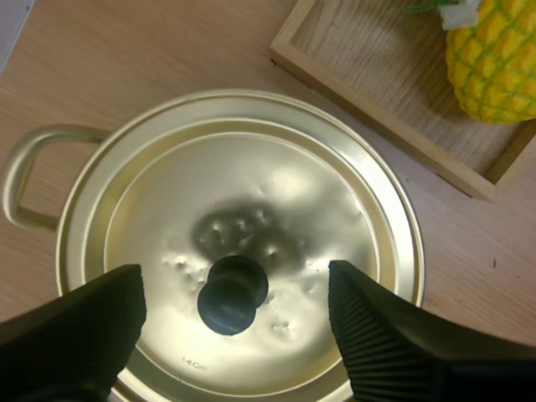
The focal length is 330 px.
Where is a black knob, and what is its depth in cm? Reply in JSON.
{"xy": [235, 289], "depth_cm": 12.4}
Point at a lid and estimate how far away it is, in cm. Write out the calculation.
Position in the image: (216, 175)
Edge pixels: (58, 246), (421, 246)
Apparent size = 421 - 58 = 363 px
Real size ≈ 16.4 cm
Depth = focal length × real size / apparent size = 330 × 16.4 / 363 = 14.9 cm
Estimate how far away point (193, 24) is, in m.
0.20
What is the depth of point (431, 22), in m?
0.19
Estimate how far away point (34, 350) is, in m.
0.07
